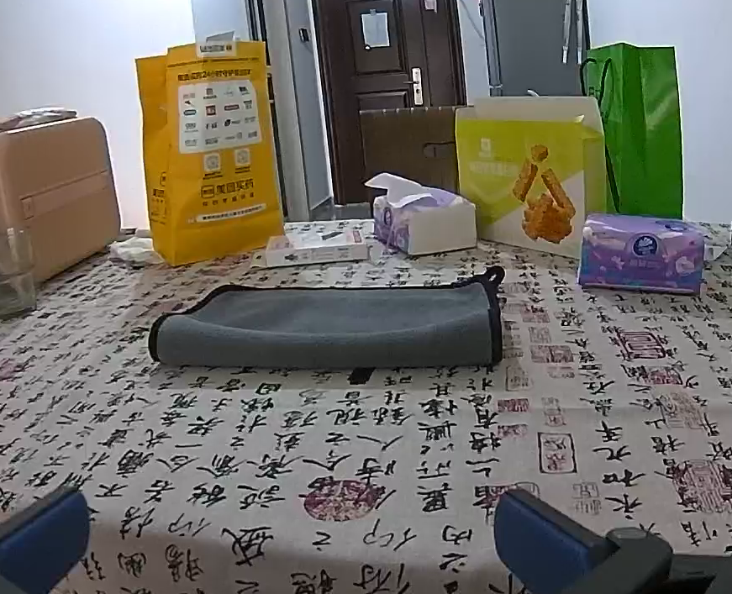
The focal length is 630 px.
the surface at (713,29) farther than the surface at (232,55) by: 0.48 m
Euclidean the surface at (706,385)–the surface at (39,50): 3.67 m
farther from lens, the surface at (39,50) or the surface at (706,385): The surface at (39,50)
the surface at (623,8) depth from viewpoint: 2.17 m
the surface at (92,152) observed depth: 0.95 m
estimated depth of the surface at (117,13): 2.91 m
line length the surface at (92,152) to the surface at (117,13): 2.50 m
